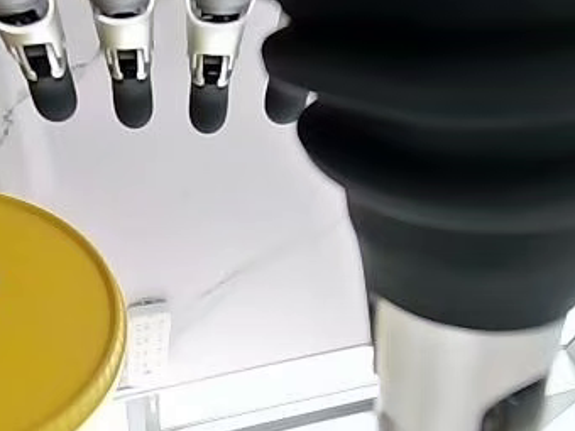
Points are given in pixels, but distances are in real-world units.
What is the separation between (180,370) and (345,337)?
339 millimetres

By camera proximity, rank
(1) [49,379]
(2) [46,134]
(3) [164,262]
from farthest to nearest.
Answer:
1. (3) [164,262]
2. (2) [46,134]
3. (1) [49,379]

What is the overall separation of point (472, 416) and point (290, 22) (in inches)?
2.17

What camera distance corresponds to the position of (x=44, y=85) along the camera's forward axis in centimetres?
15.5

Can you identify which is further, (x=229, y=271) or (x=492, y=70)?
(x=229, y=271)

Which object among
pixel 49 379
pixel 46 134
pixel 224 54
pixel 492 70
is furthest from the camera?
pixel 46 134

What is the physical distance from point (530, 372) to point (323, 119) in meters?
0.040

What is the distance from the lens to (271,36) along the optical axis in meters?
0.066

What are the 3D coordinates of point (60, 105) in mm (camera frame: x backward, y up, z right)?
(-164, 36, -73)

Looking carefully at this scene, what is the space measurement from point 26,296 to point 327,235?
0.612 metres

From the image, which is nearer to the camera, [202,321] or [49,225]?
[49,225]

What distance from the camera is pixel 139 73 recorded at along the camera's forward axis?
0.509 ft

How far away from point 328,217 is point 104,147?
14.11 inches

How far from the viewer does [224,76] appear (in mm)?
163

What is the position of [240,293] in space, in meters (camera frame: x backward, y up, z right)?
(-0.885, -0.131, -0.079)

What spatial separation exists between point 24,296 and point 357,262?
709mm

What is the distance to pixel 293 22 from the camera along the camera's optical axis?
62 mm

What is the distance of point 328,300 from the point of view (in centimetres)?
98.0

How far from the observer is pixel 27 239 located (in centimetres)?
29.1

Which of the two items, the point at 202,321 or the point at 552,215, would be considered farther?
the point at 202,321

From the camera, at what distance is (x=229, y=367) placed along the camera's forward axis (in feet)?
3.463

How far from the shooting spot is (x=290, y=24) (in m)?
0.062

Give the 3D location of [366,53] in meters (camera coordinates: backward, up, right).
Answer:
(-0.054, 0.016, 0.008)
